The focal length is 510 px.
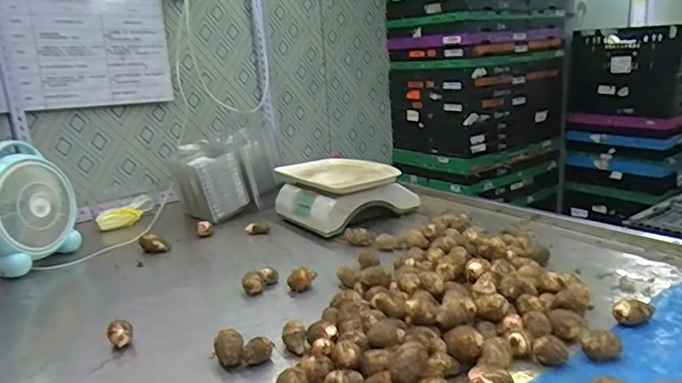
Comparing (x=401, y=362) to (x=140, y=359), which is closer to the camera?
(x=401, y=362)

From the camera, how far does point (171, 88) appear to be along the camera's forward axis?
150.6cm

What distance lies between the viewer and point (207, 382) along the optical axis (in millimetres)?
673

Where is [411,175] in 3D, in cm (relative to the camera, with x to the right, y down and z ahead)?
(26.3, -6.0, 191.1)

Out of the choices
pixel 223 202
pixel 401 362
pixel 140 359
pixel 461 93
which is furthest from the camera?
pixel 461 93

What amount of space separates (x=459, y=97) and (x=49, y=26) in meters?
1.230

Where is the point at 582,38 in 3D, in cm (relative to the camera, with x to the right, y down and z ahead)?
(94.1, -59.8, 199.9)

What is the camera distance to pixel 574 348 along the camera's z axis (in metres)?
0.682

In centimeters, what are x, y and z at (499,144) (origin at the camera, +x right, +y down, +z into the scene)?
(56.9, -16.7, 183.8)

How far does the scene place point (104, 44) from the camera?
55.82 inches

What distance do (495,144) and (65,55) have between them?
1.387 m

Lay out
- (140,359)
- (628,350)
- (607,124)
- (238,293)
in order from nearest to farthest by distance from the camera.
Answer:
(628,350), (140,359), (238,293), (607,124)

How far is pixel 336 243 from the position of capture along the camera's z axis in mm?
1174

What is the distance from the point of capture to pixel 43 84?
130.9cm

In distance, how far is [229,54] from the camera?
1.541 meters

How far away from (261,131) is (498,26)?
917mm

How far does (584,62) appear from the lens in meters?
2.009

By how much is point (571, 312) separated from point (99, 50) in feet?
4.401

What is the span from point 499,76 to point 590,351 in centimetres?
132.2

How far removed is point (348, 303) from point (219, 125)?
1037 mm

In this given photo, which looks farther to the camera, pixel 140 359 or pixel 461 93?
pixel 461 93

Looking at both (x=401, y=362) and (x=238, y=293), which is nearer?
(x=401, y=362)

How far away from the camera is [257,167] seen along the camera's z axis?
4.405 feet
